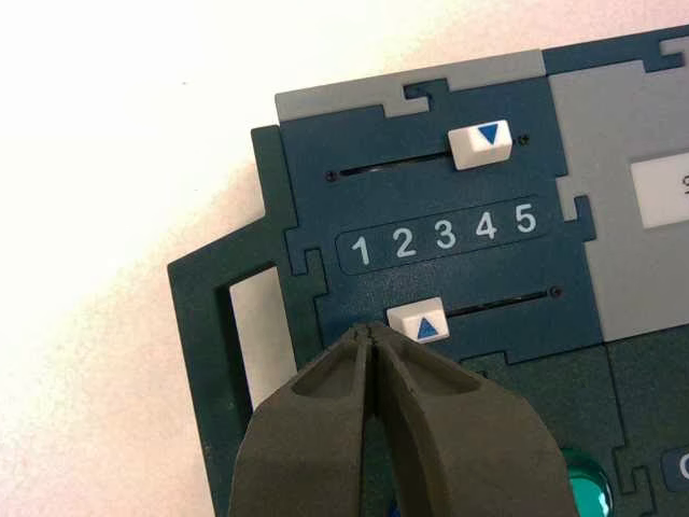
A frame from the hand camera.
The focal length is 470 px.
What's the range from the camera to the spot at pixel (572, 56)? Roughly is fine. 17cm
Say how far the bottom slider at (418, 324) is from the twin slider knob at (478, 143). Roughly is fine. 6cm
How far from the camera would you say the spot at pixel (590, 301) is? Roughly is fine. 17cm
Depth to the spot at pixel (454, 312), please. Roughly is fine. 17cm
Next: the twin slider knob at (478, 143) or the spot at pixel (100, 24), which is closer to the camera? The twin slider knob at (478, 143)
